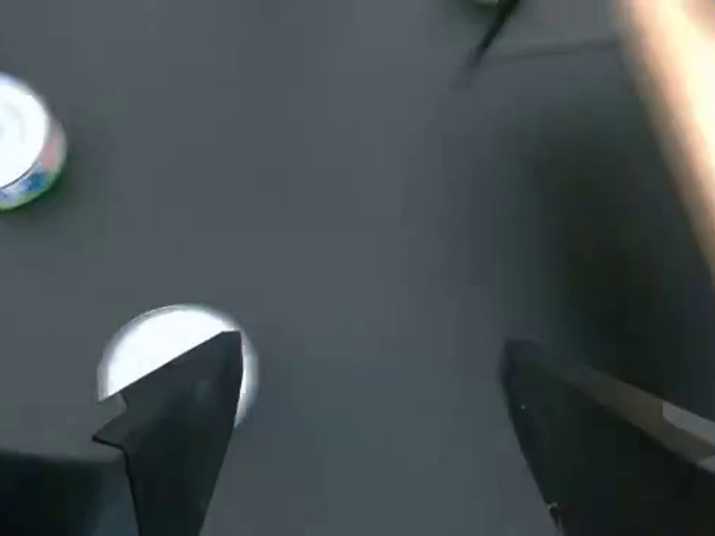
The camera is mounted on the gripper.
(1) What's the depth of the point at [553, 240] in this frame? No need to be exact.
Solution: 378 millimeters
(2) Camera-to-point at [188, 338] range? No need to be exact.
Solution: 290 millimeters
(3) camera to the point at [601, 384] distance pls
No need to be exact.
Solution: 83 millimeters
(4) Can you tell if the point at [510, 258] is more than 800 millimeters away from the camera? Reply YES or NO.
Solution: NO
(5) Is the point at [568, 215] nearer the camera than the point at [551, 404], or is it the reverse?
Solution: the point at [551, 404]
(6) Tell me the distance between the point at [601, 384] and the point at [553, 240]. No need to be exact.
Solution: 317 millimeters
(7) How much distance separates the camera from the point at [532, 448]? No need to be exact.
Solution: 96 millimeters
